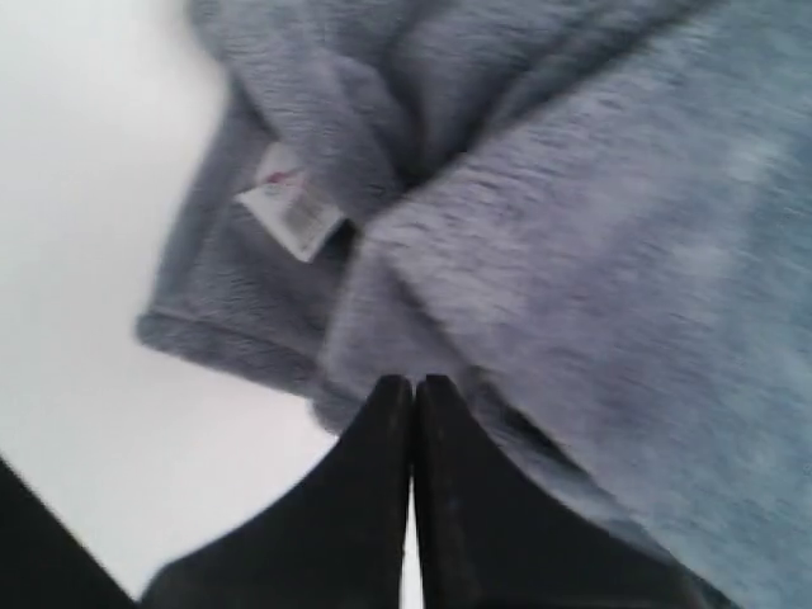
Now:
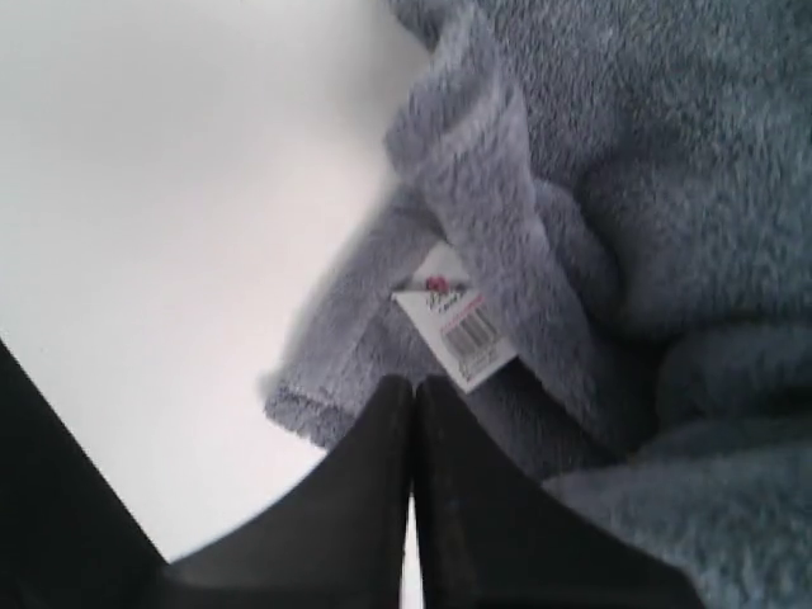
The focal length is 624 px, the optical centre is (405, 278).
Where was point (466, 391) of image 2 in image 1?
[304, 261]
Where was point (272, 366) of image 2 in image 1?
[138, 293]
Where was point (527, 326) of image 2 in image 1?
[335, 170]
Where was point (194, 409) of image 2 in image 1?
[69, 351]
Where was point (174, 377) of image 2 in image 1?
[45, 323]
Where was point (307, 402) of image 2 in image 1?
[173, 320]
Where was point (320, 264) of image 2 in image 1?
[169, 185]
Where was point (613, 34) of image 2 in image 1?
out of view
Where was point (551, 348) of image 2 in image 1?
[363, 190]
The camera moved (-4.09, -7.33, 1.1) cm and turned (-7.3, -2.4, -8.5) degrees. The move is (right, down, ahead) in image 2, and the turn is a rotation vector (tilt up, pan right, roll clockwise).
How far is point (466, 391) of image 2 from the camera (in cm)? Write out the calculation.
Same point in image 1: (304, 261)
Lens distortion: small
Without the rotation = (304, 261) rotated by (7.3, 2.4, 8.5) degrees = (339, 168)
Shift in y = 168 - 391 = -223 px
Pixels from centre = 168 - 278 = -110 px
Depth = (focal length * move down - pixels from centre * move ahead) / shift = (624 * (-7.33) - (-110) * 1.1) / (-223) = (-4573.92 - (-121)) / (-223) = -4452.92 / (-223) = 20.0 cm
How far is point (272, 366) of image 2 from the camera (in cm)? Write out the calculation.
Same point in image 1: (138, 293)
Lens distortion: small
Without the rotation = (138, 293) rotated by (7.3, 2.4, 8.5) degrees = (173, 176)
Shift in y = 176 - 366 = -190 px
Pixels from centre = 176 - 278 = -102 px
Depth = (focal length * move down - pixels from centre * move ahead) / shift = (624 * (-7.33) - (-102) * 1.1) / (-190) = (-4573.92 - (-112.2)) / (-190) = -4461.72 / (-190) = 23.5 cm
